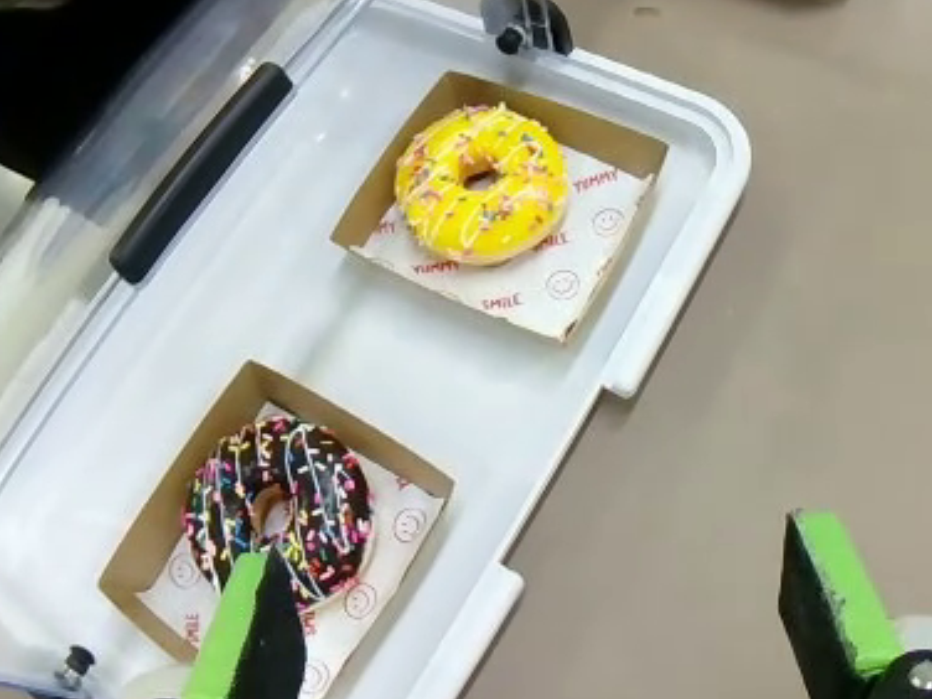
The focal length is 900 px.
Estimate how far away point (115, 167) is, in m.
0.325
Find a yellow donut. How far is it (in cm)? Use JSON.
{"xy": [477, 226], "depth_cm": 46.4}
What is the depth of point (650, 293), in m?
0.447
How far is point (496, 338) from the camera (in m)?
0.465
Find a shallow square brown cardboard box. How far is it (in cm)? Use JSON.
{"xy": [152, 539], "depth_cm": 41.6}
